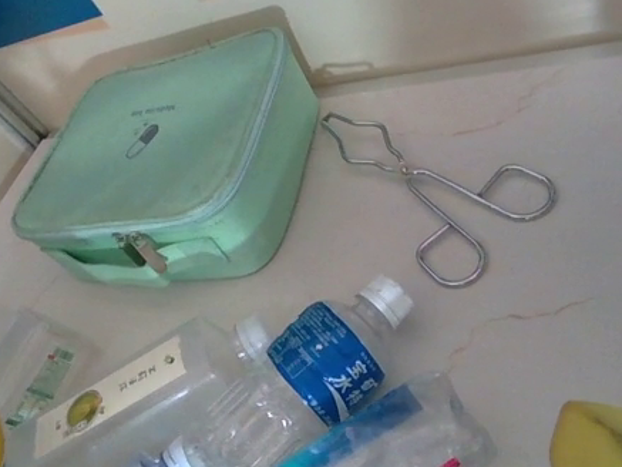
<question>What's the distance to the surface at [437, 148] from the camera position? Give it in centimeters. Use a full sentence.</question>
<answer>The camera sees the surface at [437, 148] at a depth of 45.9cm.</answer>
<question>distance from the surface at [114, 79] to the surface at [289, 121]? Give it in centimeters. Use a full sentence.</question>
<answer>In the real scene, the surface at [114, 79] and the surface at [289, 121] are separated by 22.0cm, point to point.</answer>
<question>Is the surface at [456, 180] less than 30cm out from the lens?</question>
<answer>No</answer>
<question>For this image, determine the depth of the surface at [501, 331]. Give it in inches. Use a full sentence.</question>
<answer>The distance from the camera to the surface at [501, 331] is 13.8in.</answer>
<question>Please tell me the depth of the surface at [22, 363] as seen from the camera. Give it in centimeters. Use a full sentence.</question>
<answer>In this image, the depth of the surface at [22, 363] is roughly 43.1cm.</answer>
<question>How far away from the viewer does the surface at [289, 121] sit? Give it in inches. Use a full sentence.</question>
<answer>Relative to the camera, the surface at [289, 121] sits at a depth of 18.9in.</answer>
